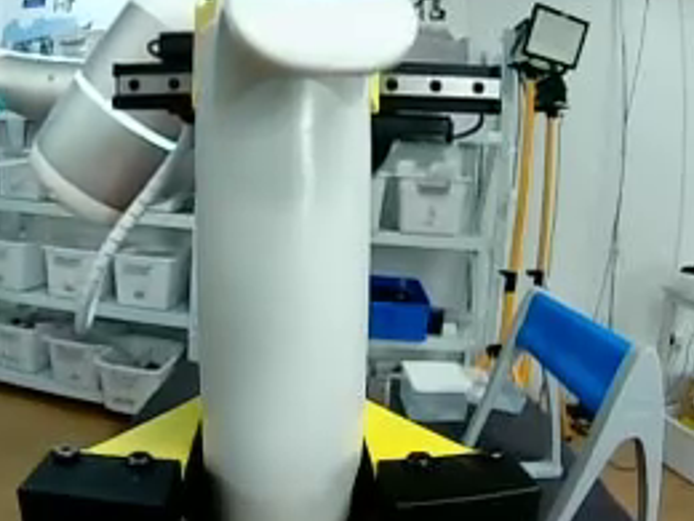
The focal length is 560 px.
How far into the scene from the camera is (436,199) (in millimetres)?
2142

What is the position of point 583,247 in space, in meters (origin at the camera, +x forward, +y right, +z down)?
(2.770, 1.239, -0.046)

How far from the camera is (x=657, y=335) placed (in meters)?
2.859

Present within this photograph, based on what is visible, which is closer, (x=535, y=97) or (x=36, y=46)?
(x=535, y=97)

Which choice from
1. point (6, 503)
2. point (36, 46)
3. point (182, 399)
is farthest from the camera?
point (36, 46)

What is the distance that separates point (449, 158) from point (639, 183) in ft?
4.590

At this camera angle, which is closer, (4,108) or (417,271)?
(4,108)

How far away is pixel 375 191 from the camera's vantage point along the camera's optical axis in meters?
2.135

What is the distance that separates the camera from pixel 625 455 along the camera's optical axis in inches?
90.68

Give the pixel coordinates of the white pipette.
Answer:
[278,327]

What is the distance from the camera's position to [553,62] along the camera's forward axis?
76.45 inches

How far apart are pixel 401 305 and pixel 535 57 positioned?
1.059 meters

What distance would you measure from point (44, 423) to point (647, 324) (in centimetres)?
310.0

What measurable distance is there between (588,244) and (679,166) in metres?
0.732

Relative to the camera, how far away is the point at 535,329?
65.2cm

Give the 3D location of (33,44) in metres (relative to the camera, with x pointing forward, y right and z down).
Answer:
(2.557, -1.697, -1.157)

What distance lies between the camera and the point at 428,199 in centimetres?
214.4

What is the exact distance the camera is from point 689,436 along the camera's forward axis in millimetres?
2011
